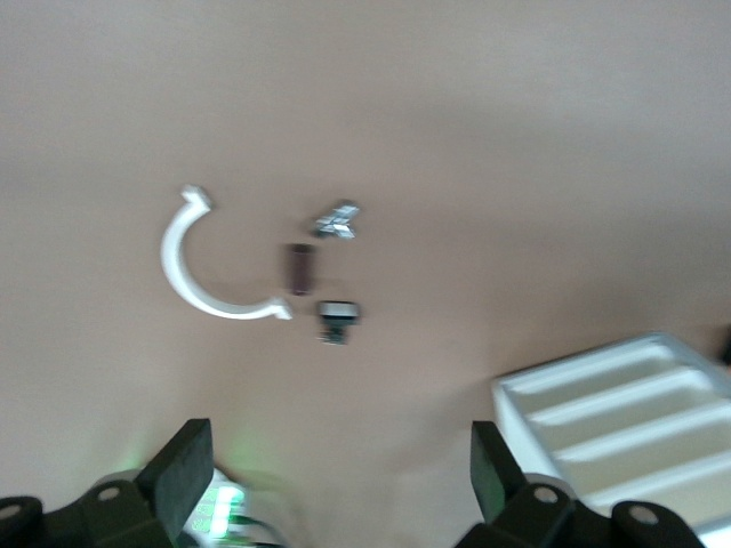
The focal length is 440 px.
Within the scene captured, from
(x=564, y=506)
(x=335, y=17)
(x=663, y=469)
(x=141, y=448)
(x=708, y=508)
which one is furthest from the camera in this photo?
(x=141, y=448)

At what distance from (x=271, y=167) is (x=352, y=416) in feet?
1.34

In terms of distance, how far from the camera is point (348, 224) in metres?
0.56

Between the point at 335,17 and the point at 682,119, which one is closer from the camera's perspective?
the point at 335,17

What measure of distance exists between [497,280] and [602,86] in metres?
0.27

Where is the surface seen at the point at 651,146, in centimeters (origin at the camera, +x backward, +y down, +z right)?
(-56.3, -17.0, 36.3)

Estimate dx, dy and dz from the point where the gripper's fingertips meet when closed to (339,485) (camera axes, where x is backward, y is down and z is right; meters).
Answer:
(-0.614, 0.303, -0.041)

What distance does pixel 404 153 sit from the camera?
0.53 meters

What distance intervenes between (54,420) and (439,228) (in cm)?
61.3

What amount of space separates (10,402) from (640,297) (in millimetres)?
930

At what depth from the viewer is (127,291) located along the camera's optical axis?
0.56 meters

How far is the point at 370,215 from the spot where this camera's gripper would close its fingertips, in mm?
417

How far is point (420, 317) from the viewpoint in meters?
0.64

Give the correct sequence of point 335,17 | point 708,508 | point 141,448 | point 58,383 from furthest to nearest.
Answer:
point 141,448 > point 58,383 > point 708,508 > point 335,17

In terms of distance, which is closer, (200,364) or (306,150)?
(306,150)

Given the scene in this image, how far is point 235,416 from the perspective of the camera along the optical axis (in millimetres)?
675

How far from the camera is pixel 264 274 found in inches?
22.58

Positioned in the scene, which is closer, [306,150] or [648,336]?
[306,150]

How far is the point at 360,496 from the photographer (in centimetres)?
79.8

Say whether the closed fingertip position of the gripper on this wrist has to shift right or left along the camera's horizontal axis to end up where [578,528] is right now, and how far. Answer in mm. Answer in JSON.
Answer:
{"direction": "right", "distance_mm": 58}

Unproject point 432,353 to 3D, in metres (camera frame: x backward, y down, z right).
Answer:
(-0.671, 0.113, 0.096)

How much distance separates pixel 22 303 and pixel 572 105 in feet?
2.36

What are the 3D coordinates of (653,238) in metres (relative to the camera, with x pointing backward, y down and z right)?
(-0.629, -0.059, 0.408)

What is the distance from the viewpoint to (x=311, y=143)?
1.660ft

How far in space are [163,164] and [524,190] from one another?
437mm

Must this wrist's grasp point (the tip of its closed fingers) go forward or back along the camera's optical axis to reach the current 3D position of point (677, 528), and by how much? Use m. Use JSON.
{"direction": "back", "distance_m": 0.070}

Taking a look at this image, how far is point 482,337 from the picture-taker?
2.200 feet
